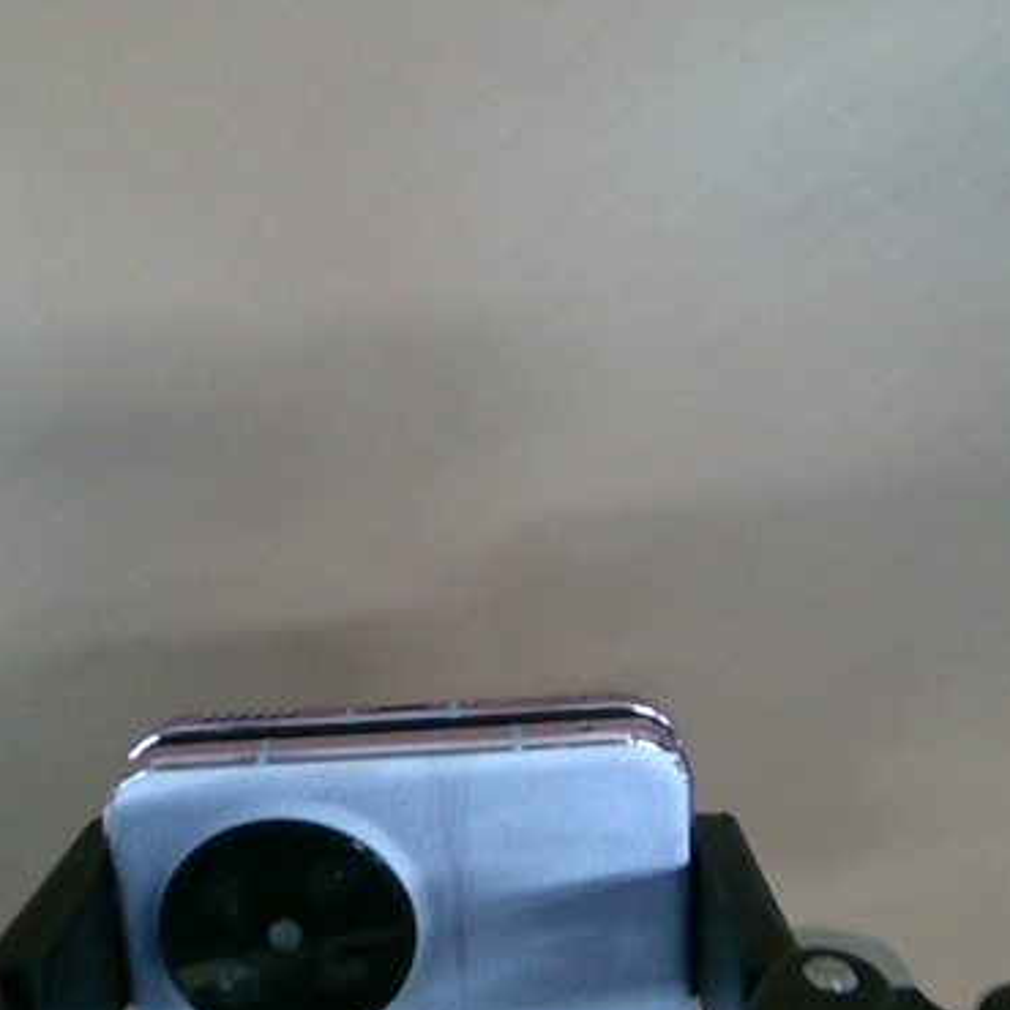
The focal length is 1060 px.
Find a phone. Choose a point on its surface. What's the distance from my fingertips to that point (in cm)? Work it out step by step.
Where the fingertips would meet: at (415, 844), depth ≈ 16.4 cm
Phone: at (397, 907), depth ≈ 12.9 cm
Forward = object depth − fingertip depth = 12.9 − 16.4 = -3.5 cm
Right of the fingertips ≈ 0.0 cm
Down from the fingertips ≈ -0.5 cm
Straight-line distance = √(forward² + right² + down²) = √((-3.5)² + 0.0² + (-0.5)²) = 3.5 cm
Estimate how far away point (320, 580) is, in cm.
22.6
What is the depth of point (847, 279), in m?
0.217
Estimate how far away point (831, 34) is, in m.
0.209
